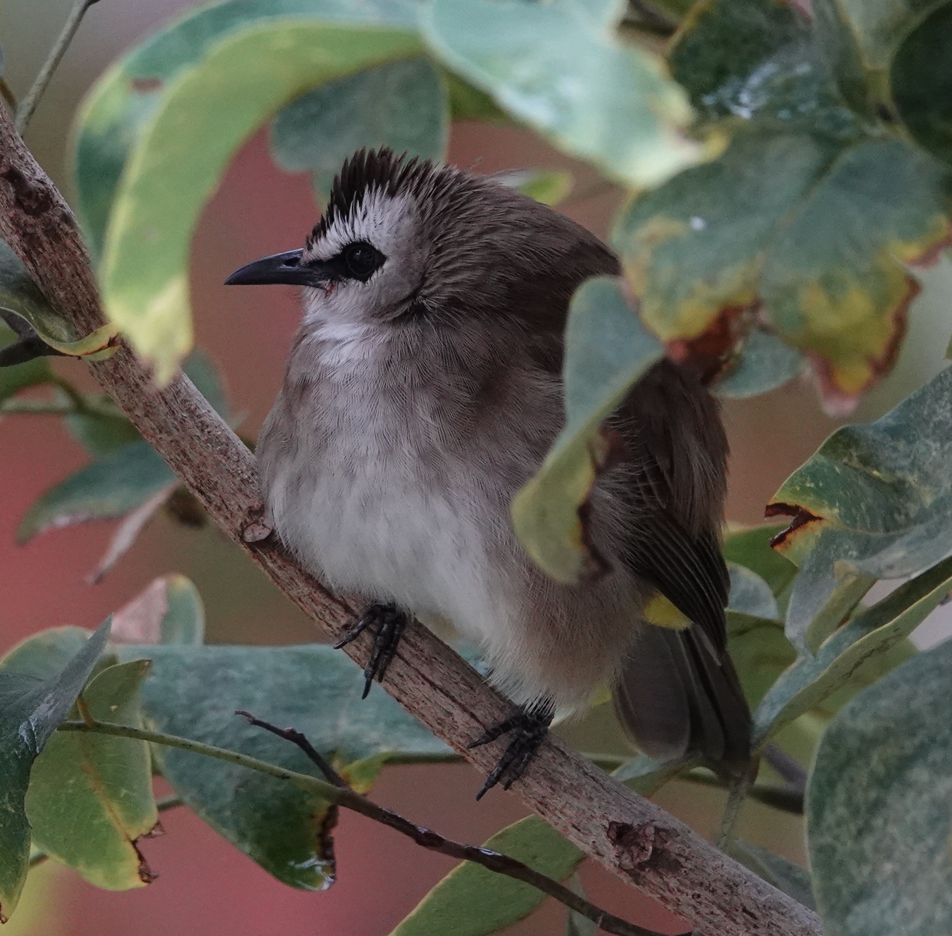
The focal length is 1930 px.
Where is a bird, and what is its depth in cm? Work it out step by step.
Pixel: (469, 438)
Endpoints: (331, 191), (721, 772)
Size in pixels = sqrt((721 - 331)^2 + (772 - 191)^2) = 700 px
Physical size: about 14.0 cm
Distance from the camera = focal length * physical size / size in pixels = 1930 * 14.0 / 700 = 38.6 cm
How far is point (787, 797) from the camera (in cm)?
35.0
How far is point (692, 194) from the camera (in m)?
0.223
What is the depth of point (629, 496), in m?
0.384
